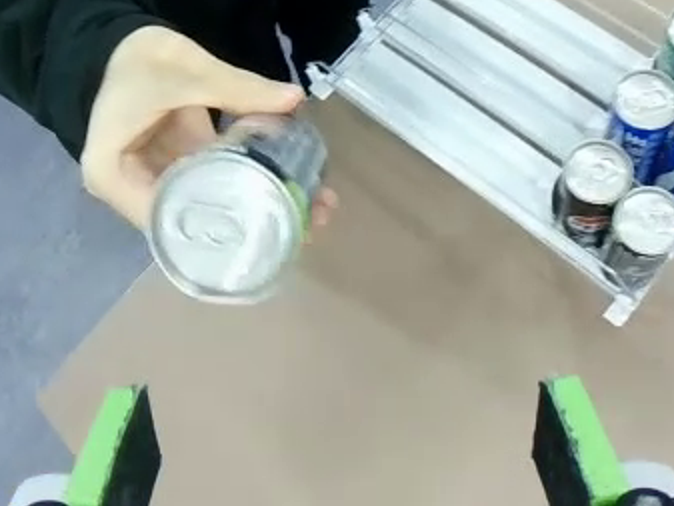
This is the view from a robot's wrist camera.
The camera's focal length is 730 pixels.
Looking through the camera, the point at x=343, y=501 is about 60.3cm away.
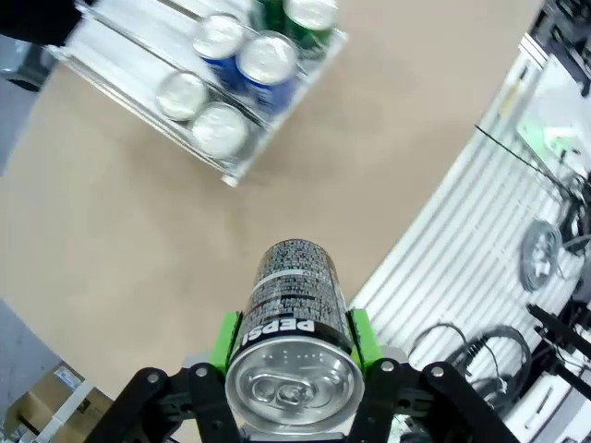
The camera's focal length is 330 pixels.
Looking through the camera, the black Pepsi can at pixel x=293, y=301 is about 12.3cm away.
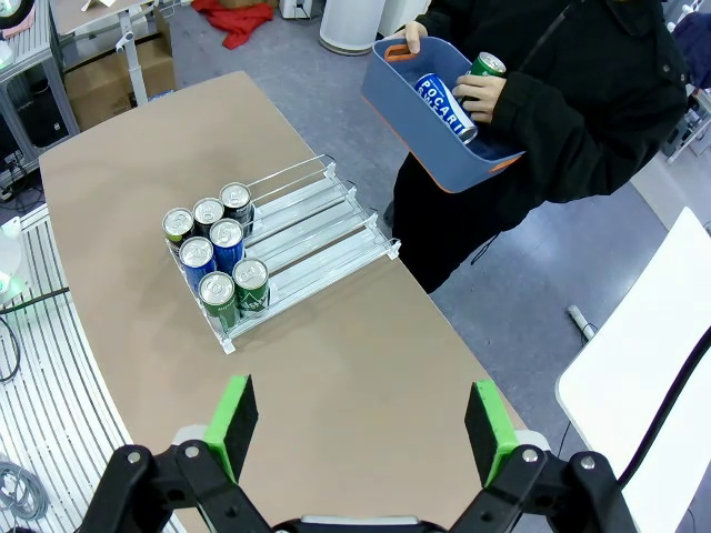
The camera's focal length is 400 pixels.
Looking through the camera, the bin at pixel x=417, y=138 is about 63.8cm away.
